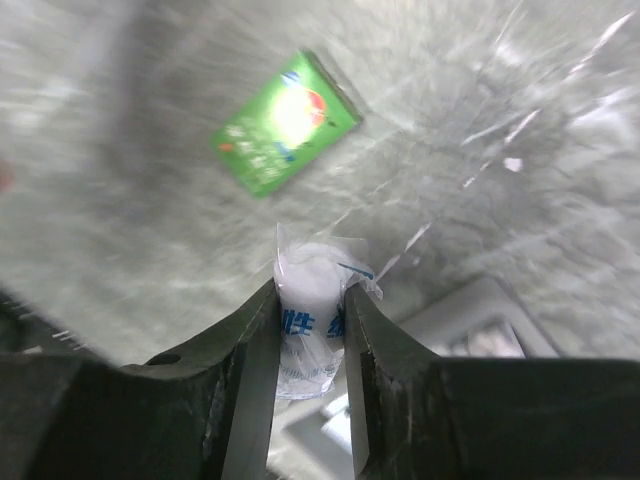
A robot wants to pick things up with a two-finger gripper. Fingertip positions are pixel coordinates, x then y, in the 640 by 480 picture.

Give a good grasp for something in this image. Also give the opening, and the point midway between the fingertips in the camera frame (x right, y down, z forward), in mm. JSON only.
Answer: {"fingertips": [[243, 73], [327, 178]], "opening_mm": 57, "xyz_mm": [-18, -49, 174]}

